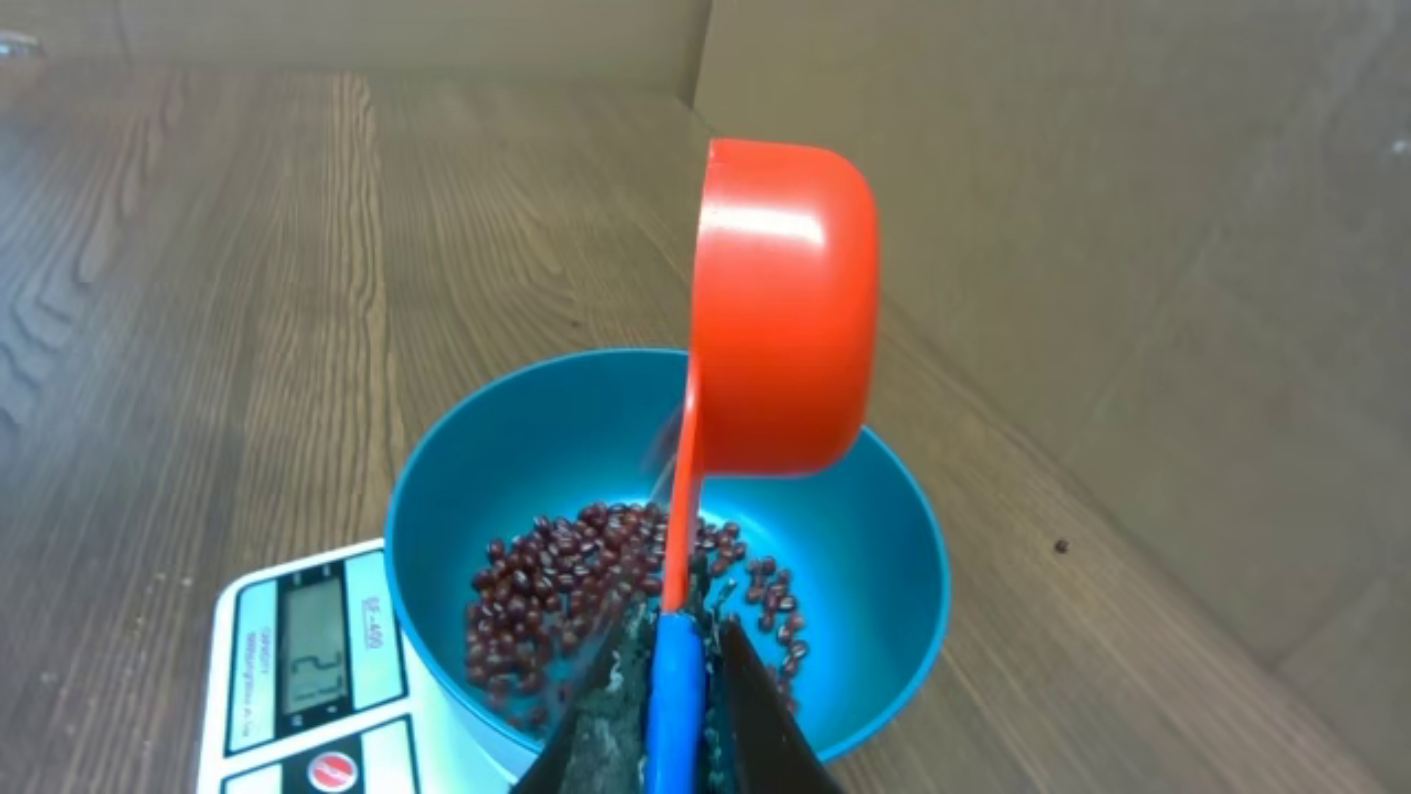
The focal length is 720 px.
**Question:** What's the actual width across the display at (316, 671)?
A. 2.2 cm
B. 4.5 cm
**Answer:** A.

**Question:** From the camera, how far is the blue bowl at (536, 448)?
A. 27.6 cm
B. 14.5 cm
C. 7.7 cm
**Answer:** A.

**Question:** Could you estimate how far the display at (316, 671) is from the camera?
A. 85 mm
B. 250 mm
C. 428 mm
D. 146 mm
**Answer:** B.

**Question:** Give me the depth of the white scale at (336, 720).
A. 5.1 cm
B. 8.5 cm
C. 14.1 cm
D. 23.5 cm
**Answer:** D.

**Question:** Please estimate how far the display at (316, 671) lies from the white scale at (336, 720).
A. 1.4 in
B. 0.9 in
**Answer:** B.

